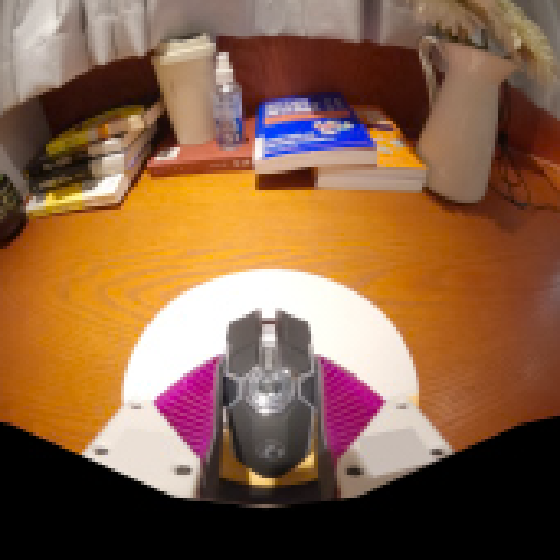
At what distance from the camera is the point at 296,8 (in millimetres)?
264

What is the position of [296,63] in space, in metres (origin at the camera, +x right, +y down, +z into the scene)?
(0.033, -0.359, 0.380)

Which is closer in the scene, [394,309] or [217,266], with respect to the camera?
[394,309]

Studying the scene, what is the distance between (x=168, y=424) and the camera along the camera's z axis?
90mm

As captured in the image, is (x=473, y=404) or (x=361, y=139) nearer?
(x=473, y=404)

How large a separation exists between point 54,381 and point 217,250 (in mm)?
222

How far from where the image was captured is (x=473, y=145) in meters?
0.27

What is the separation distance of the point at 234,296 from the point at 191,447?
17.9cm

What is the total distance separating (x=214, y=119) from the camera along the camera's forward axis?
331 mm

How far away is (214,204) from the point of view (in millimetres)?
334

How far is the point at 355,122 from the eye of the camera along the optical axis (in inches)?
13.31

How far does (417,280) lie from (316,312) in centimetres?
11.1

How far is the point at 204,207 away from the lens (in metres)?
0.33

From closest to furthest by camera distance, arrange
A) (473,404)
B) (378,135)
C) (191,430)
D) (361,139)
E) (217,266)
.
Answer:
(191,430)
(473,404)
(217,266)
(361,139)
(378,135)

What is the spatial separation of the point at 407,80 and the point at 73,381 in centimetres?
65.3

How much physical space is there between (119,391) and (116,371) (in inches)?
0.74

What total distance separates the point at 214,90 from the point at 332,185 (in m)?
0.20

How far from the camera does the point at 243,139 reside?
37.6 centimetres

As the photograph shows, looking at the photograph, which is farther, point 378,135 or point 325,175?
point 378,135

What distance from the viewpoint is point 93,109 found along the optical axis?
0.41m

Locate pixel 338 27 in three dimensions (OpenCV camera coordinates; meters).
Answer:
(0.071, -0.275, 0.219)

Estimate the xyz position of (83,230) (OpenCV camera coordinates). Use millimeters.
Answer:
(-263, -59, 315)

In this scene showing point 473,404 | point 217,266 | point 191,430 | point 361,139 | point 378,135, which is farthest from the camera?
point 378,135
